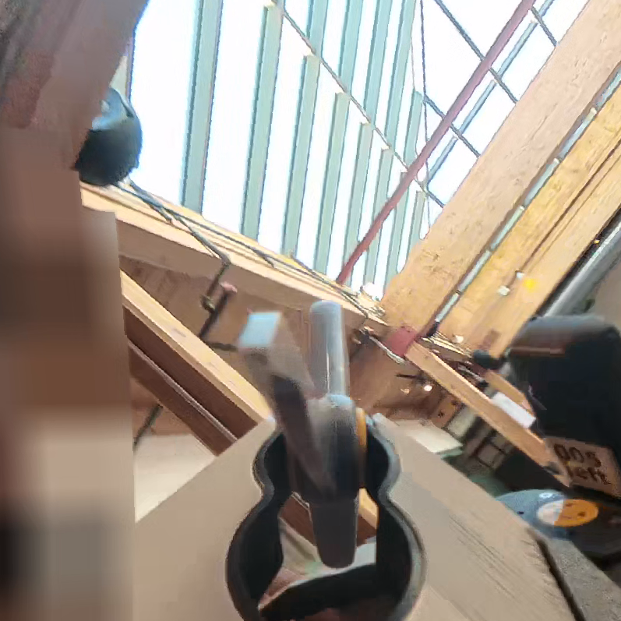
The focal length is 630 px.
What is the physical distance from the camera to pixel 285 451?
127 millimetres

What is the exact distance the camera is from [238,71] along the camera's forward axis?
5.642 m

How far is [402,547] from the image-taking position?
93 millimetres

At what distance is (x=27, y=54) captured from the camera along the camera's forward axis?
7.061 ft

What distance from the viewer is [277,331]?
103mm

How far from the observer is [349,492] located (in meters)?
0.134

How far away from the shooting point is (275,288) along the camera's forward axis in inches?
174.46

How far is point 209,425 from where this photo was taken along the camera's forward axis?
68.31 inches

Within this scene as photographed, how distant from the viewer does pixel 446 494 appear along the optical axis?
10.2cm
